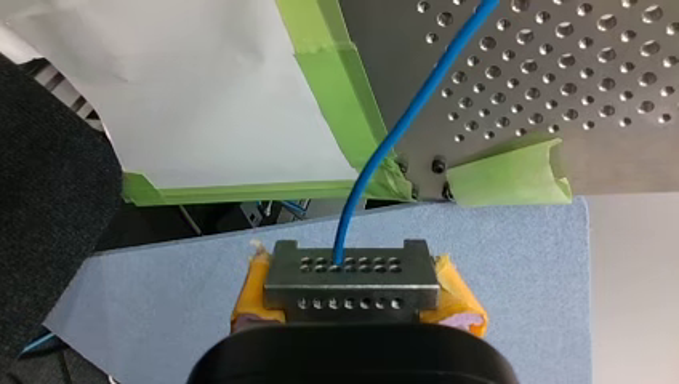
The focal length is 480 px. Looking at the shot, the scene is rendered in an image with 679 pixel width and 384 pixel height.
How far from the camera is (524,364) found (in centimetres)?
52.8

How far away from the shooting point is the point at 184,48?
0.351m

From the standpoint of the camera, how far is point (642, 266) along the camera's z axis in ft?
1.405

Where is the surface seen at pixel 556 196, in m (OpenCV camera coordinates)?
(0.152, -0.007, 0.343)

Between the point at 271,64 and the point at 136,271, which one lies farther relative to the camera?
the point at 136,271

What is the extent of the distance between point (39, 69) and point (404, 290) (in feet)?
1.574

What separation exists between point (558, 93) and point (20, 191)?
44.2cm

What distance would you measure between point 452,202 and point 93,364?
1.933 ft

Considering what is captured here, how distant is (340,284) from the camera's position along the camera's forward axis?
0.112m

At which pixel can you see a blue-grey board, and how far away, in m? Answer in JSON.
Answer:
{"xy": [513, 264], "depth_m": 0.432}

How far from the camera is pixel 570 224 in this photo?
391 mm

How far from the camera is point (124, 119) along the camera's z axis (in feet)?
1.502

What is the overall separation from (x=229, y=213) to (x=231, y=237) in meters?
0.477

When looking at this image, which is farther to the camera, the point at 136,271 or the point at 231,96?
the point at 136,271

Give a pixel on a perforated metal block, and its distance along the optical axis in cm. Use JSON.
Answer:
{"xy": [353, 264], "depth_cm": 12.0}

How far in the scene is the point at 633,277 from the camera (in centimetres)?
44.6

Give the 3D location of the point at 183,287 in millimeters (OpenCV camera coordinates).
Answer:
(-171, 88, 523)

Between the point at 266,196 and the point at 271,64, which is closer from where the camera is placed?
the point at 271,64

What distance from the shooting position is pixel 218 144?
1.397 ft

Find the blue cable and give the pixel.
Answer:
(401,127)
